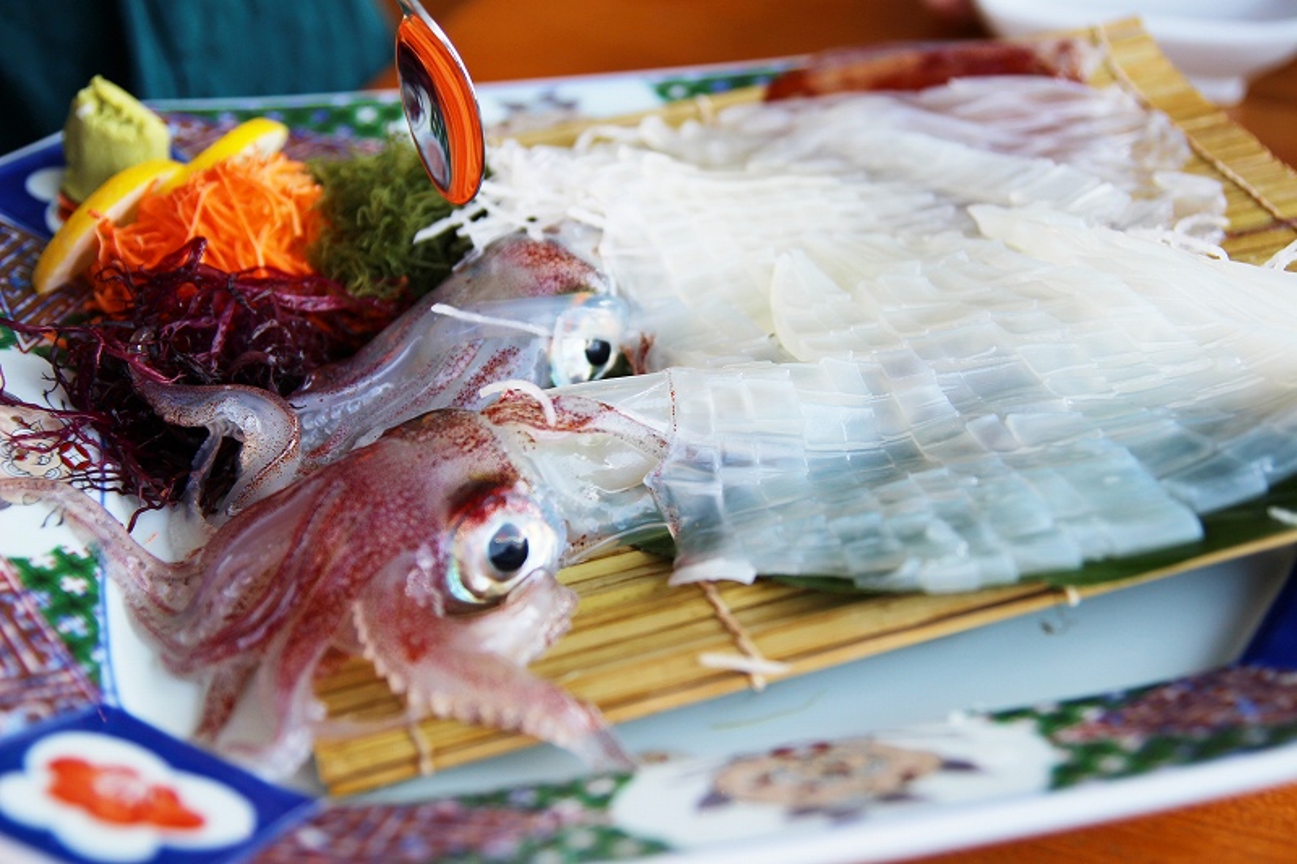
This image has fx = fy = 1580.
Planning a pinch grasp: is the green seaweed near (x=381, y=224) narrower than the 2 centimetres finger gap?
no
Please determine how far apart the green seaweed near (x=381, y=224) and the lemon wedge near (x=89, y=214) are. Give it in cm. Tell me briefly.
Around 8.0 centimetres.
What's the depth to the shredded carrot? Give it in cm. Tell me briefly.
It's roughly 44.2 centimetres from the lens.
